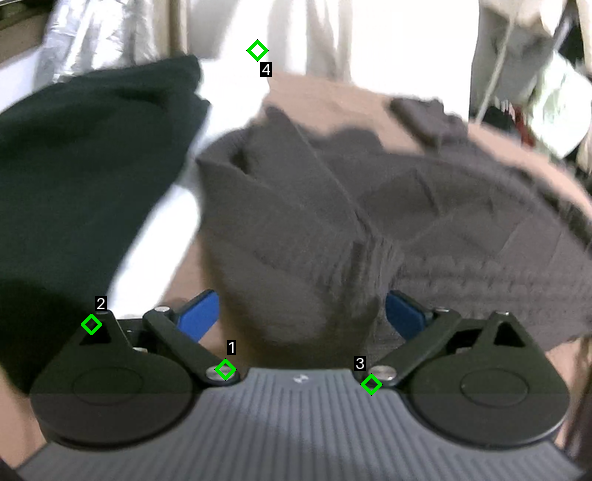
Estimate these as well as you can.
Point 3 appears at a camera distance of 2.4 inches.
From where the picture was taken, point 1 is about 2.6 inches away.
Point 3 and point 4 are 35.5 inches apart.
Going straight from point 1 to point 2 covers 2.2 inches.
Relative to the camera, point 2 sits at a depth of 3.0 inches.
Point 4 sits 27.4 inches from the camera.
